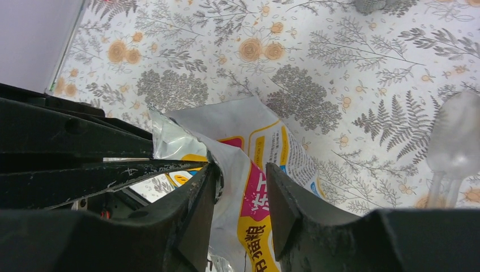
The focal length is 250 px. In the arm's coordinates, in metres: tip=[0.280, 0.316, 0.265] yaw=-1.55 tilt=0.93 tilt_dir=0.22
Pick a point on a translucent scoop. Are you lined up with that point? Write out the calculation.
Translucent scoop: at (454, 145)
Where the gripper would land, going straight down: (286, 154)
Error right in the image ≈ 0.225 m
Error up in the image ≈ 0.011 m
Image right, in the arm's axes = (cos(yaw), sin(yaw)) = (cos(-1.55), sin(-1.55)) = (0.021, -1.000)
Image up, in the arm's axes = (-sin(yaw), cos(yaw)) = (1.000, 0.021)
Move = error right * image right + error up * image up = 0.225 * (0.021, -1.000) + 0.011 * (1.000, 0.021) = (0.016, -0.225) m
Goal = tip + move = (0.280, 0.316) + (0.016, -0.225) = (0.296, 0.091) m
Length of the move = sqrt(0.016^2 + (-0.225)^2) = 0.226 m
Lined up (within 0.02 m)? 0.226 >= 0.02, so no
